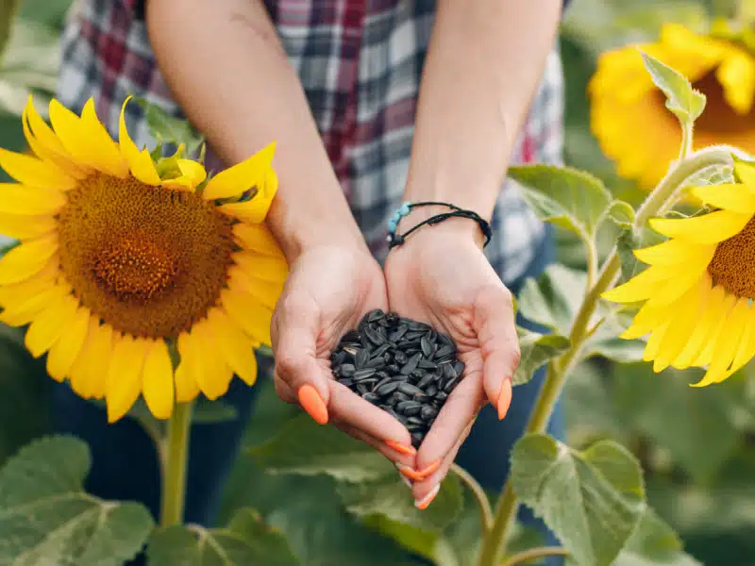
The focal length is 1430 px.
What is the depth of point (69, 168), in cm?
85.4
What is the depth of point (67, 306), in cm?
89.1
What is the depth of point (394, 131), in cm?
102.3
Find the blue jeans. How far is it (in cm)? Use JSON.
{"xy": [226, 437], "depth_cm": 115.5}
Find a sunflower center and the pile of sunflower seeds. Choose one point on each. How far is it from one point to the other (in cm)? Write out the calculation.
Sunflower center: pixel (144, 255), depth ≈ 89.5 cm
Pile of sunflower seeds: pixel (399, 368), depth ≈ 89.9 cm
Difference across the image ≈ 17.4 cm
Depth difference = 89.9 - 89.5 = 0.4 cm
Distance = √(difference across the image² + depth difference²) = √(17.4² + 0.4²) = 17.4 cm
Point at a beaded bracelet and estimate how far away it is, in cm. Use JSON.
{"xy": [431, 221], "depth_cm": 89.6}
